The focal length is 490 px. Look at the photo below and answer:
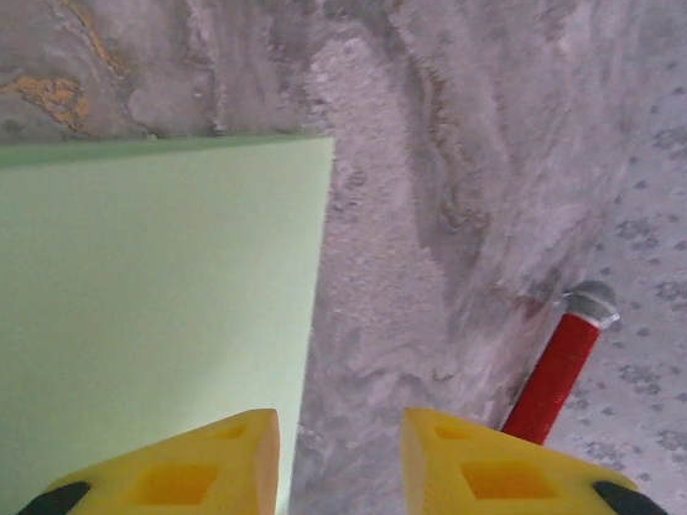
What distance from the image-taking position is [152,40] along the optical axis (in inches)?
3.18

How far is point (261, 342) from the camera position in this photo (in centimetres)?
12.7

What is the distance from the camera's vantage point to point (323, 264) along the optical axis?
145 millimetres

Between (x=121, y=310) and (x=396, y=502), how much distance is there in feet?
0.869

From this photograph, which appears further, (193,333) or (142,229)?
(193,333)

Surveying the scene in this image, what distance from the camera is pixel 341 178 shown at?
0.136 meters

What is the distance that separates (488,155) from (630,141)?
383 mm

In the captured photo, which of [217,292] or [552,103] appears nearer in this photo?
[217,292]

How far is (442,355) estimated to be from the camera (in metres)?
0.264

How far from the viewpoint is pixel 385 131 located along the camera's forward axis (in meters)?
0.146

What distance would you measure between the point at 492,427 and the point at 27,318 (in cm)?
45.6

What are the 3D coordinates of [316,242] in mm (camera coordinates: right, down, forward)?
(-8, -4, 134)

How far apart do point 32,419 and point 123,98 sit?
0.055 meters

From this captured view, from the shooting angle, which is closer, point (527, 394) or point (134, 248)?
point (134, 248)

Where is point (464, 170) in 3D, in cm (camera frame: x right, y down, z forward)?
(5.0, -3.6, 20.1)

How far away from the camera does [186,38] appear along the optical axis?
86mm

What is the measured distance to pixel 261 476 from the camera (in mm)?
75
